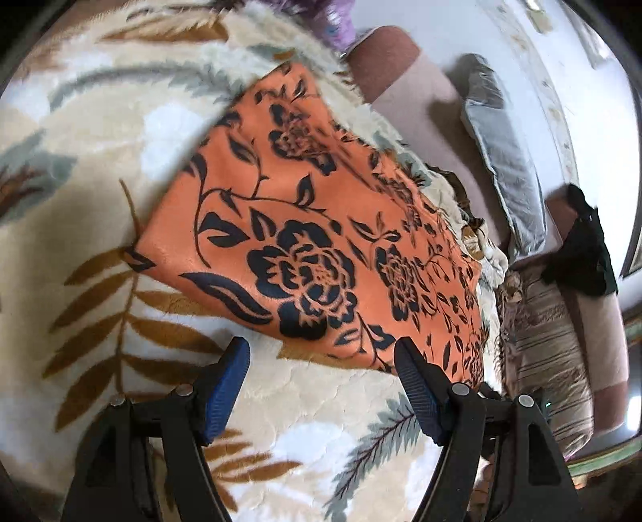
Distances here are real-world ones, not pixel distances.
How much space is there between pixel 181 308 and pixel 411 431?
230 mm

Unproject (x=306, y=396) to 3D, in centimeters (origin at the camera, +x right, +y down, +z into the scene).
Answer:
(-0.8, 7.5, 13.8)

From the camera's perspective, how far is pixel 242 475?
0.092m

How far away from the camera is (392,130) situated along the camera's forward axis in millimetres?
411

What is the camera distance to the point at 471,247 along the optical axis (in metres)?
0.554

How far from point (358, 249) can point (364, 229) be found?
23 millimetres

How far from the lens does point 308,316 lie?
13.1 cm

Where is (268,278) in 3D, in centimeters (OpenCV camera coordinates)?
(-2.6, 0.1, 12.1)

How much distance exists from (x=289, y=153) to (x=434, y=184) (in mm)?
405

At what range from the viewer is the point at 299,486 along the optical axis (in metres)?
0.110

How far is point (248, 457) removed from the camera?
0.325 feet

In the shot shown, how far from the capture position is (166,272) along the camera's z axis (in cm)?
9.5

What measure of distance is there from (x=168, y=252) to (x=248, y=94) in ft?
0.484

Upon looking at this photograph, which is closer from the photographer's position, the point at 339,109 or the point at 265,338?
the point at 265,338

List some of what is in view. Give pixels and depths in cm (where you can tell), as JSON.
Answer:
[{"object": "orange cloth", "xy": [321, 225], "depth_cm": 16.2}, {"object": "striped cushion", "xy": [545, 361]}, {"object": "grey cushion", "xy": [505, 169], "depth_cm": 42.2}, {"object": "pink sofa", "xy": [409, 92], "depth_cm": 37.8}, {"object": "cream blanket", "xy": [92, 169]}]

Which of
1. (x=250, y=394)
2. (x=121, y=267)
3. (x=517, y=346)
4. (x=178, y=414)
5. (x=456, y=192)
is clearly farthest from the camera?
(x=517, y=346)

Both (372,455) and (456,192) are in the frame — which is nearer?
(372,455)

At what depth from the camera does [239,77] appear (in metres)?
0.179
